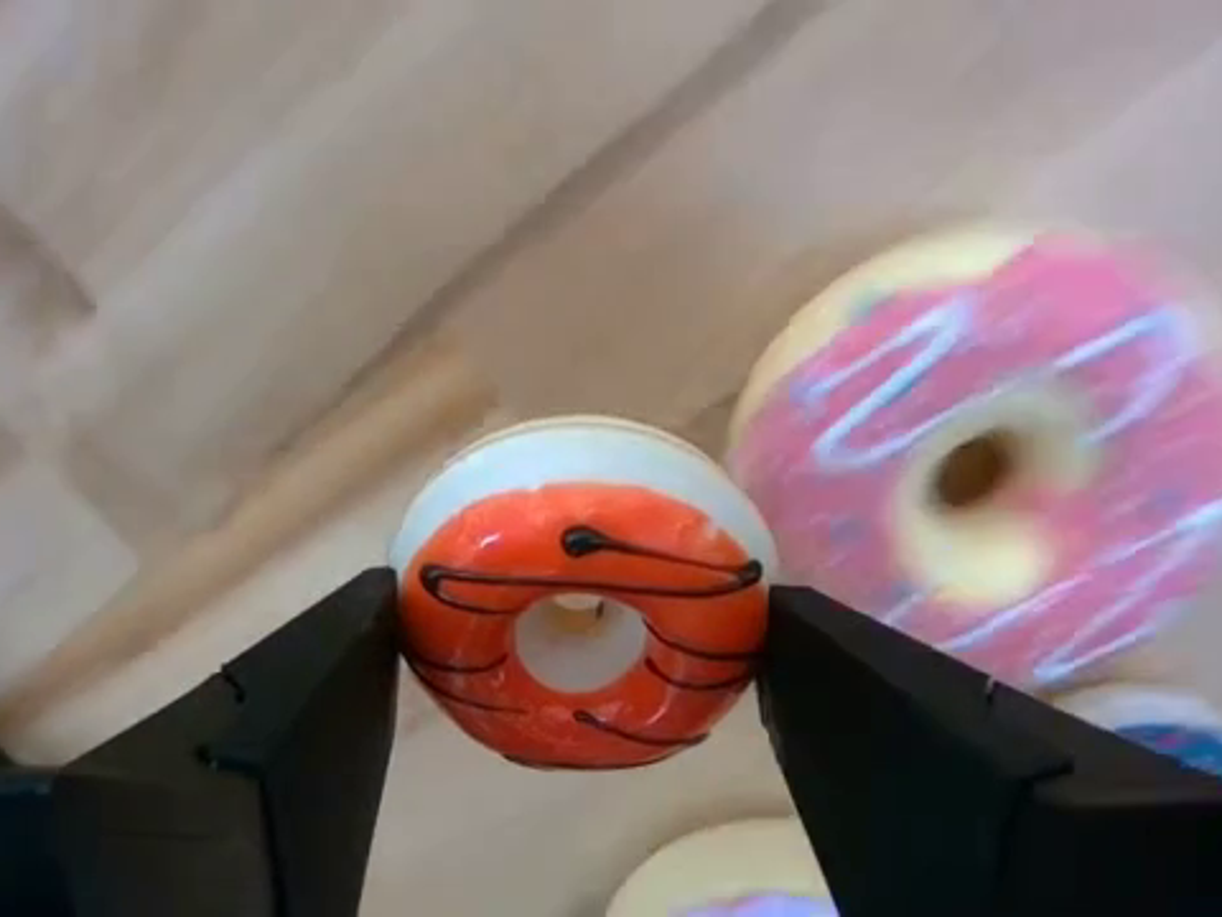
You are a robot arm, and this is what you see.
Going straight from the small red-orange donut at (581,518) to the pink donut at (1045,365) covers 8.2 cm.
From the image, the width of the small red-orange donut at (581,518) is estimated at 4.1 cm.
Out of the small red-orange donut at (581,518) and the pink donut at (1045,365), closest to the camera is the small red-orange donut.
